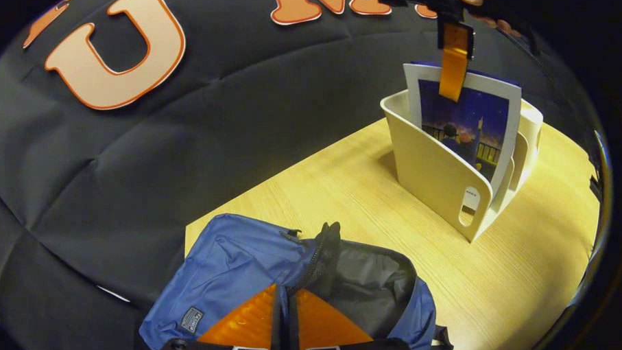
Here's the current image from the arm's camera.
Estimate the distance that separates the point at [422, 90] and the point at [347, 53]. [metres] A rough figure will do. 0.30 m
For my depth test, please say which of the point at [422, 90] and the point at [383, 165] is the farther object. the point at [383, 165]
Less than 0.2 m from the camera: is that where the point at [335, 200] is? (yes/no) no
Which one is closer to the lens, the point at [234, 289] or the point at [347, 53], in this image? the point at [234, 289]
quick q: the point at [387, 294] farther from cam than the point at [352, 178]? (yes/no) no
